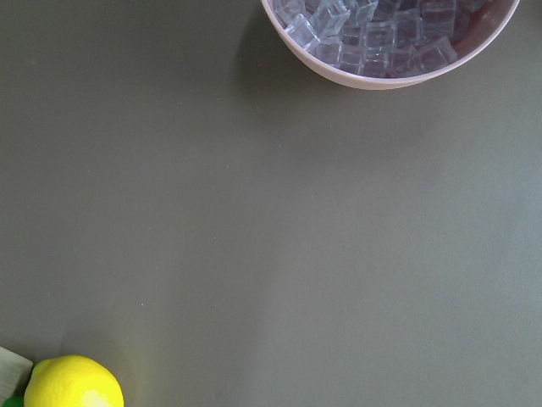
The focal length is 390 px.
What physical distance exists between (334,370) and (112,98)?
1.116 ft

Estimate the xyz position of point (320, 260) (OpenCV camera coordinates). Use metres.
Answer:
(0.046, 0.056, 0.374)

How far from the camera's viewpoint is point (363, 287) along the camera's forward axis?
371 mm

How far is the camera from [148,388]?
1.237 ft

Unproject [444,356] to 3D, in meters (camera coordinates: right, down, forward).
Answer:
(0.161, 0.144, 0.366)

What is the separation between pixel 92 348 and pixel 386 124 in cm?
35.8

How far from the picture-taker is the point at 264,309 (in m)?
0.375

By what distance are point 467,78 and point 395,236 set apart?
6.55 inches

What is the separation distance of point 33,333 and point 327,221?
308 millimetres

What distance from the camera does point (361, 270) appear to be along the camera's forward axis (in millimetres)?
372

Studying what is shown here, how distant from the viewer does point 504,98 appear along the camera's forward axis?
0.371 m

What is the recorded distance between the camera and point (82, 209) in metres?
0.385

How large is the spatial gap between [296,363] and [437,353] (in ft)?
0.433

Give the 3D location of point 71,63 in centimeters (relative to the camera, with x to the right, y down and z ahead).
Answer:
(-20.0, -13.9, 39.0)

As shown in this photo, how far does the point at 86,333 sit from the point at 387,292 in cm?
29.3

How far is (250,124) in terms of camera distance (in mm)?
380

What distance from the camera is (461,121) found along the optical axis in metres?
0.372

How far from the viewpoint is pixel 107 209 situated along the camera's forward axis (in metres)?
0.384
